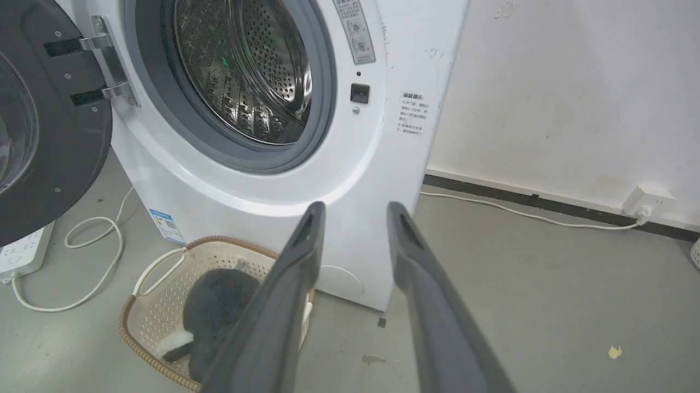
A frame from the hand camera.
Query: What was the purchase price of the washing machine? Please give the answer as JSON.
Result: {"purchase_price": null, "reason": "The price cannot be determined from the photo."}
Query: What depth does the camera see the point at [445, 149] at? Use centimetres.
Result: 89.1
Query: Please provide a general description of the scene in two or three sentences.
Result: A white front-loading washing machine stands on a grey floor with its round door open, beside a pale wall. In front of it is a basket holding a dark grey, fluffy item, and white cables lie on the floor on either side. Two dark gripper fingers extend into the view from the bottom edge.
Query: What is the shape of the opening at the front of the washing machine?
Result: Round
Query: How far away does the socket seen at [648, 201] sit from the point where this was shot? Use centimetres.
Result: 74.8
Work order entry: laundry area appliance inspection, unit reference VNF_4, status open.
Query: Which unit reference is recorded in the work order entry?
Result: VNF_4
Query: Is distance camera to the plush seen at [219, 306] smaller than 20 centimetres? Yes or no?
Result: no
